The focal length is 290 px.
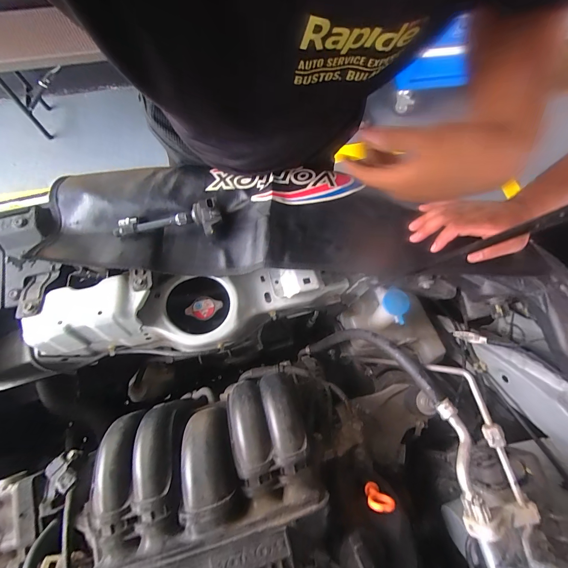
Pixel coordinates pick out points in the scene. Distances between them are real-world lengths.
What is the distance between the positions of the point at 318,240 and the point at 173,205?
0.257 meters

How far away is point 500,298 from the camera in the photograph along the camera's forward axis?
0.476 meters

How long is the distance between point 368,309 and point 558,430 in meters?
0.368

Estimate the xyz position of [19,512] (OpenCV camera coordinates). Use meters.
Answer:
(-0.325, 0.281, 0.361)

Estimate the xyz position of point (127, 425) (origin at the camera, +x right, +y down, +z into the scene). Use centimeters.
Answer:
(-21.1, 19.1, 39.6)

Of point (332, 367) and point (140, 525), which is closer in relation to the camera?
point (140, 525)

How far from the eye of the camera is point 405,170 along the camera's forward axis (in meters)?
0.283

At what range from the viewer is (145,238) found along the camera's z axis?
0.491 m

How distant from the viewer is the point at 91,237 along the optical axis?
1.619 feet

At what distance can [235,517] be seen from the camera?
33.9cm

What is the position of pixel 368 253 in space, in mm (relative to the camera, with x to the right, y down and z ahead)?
(134, -49, 468)

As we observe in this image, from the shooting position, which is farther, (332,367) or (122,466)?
(332,367)

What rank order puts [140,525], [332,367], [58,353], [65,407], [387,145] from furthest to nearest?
1. [332,367]
2. [65,407]
3. [58,353]
4. [140,525]
5. [387,145]

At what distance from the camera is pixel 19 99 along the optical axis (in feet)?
4.389

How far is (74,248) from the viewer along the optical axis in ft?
1.549

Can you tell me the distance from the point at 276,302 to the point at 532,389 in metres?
0.489

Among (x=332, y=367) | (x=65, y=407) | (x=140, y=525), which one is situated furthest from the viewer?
(x=332, y=367)

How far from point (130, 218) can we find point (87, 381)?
1.141 ft

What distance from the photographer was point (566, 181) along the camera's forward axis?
1.367ft

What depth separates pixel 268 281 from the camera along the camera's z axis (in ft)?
1.753

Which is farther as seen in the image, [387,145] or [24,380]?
[24,380]

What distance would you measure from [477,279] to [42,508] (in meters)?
0.685

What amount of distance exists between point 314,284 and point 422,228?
0.190 m
